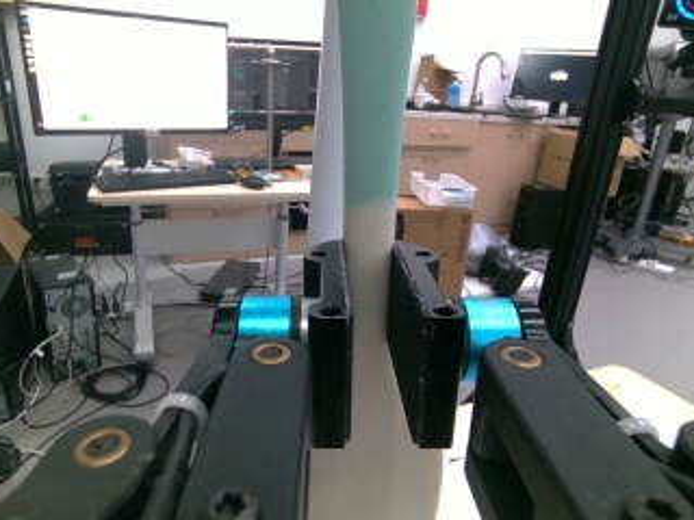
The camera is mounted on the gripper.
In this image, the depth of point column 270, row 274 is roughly 2.40 meters.
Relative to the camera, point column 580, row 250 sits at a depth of 1.31 meters.
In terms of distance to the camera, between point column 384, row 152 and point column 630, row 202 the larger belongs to point column 630, row 202.
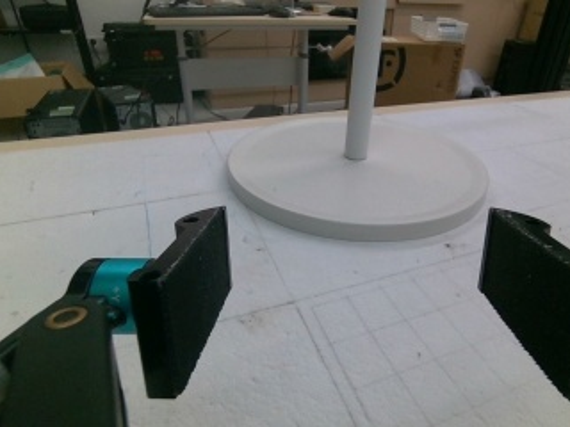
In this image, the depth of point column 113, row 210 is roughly 0.27 meters.
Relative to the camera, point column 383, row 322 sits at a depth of 0.18 meters.
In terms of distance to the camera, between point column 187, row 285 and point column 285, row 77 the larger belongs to point column 285, row 77.
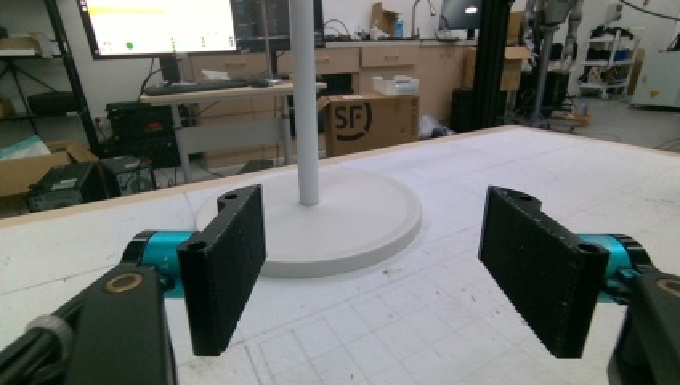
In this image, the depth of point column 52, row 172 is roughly 1.42 meters.
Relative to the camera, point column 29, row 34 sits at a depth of 2.18 meters.
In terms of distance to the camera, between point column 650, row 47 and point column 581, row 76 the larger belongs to point column 581, row 76.
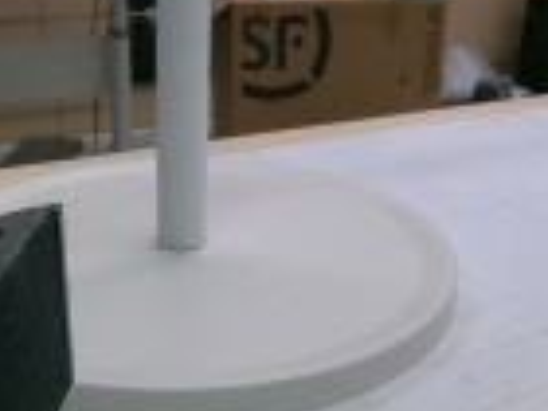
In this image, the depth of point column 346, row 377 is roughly 0.25 meters.
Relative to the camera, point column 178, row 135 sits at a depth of 0.31 meters.
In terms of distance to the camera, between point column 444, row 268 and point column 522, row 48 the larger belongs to point column 522, row 48.
